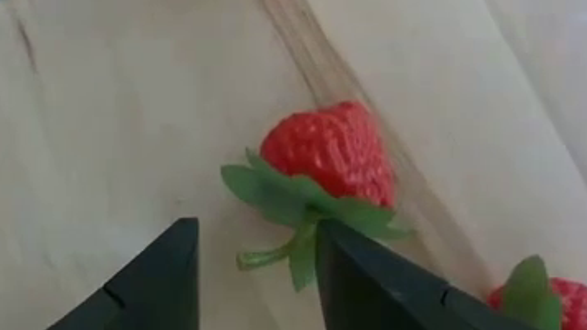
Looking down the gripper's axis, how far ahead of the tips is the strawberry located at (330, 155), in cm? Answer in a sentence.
In the gripper's forward direction, the gap from the tips to the strawberry located at (330, 155) measures 1.7 cm.
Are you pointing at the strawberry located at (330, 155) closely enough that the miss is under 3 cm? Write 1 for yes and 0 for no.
1
